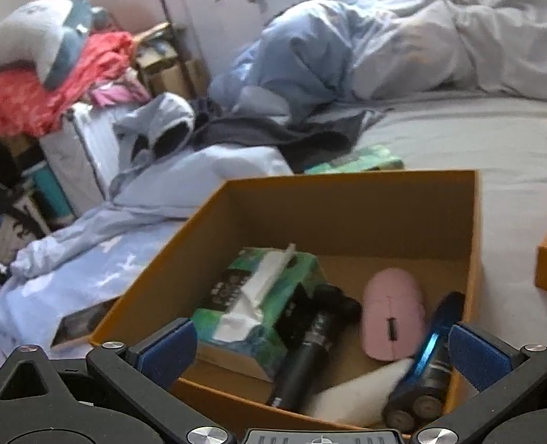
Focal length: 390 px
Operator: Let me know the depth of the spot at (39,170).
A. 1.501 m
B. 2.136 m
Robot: A. 1.501 m
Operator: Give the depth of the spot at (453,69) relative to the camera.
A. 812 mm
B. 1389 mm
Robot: A. 812 mm
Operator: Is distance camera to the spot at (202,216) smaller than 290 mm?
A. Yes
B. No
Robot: B. No
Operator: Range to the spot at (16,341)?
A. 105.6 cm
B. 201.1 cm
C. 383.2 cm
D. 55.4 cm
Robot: D. 55.4 cm
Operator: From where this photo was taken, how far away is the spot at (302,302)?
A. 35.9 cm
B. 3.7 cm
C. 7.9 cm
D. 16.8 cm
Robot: A. 35.9 cm
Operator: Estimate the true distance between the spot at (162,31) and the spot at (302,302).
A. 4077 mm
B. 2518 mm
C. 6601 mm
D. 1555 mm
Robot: D. 1555 mm
